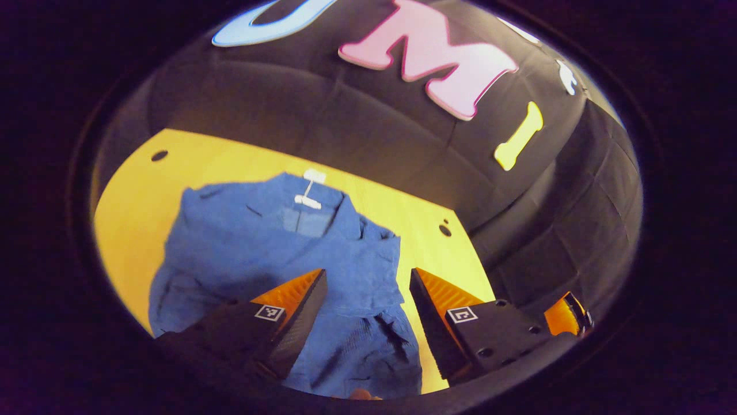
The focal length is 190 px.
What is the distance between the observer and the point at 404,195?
62.1 cm

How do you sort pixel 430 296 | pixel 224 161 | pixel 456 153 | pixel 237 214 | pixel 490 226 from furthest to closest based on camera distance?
pixel 490 226, pixel 456 153, pixel 224 161, pixel 237 214, pixel 430 296

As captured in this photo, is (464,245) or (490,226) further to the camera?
(490,226)

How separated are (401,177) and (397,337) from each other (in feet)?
1.631

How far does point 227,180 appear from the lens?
1.088 feet

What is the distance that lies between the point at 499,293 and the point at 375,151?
97.2 cm

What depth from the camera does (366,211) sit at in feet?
1.559

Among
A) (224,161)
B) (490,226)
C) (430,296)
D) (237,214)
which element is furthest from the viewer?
(490,226)

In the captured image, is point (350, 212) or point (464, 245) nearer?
point (350, 212)

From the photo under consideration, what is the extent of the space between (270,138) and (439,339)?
54.2 centimetres

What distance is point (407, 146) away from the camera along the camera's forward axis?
0.484 meters

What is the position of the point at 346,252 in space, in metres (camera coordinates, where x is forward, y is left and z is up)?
(0.332, 0.039, -0.086)

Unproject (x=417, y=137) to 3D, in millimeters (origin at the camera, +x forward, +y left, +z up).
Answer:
(457, -137, 232)

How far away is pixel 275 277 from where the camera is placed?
22.8cm

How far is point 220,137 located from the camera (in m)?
0.359

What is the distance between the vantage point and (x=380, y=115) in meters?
0.401

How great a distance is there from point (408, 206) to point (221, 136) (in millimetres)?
630

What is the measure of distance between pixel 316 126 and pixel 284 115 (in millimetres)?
92

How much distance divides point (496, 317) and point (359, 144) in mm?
498

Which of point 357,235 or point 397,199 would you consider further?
point 397,199

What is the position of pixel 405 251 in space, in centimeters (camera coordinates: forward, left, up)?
(43.0, -9.3, -10.8)

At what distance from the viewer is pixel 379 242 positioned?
393 mm

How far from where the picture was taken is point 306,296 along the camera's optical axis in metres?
0.099
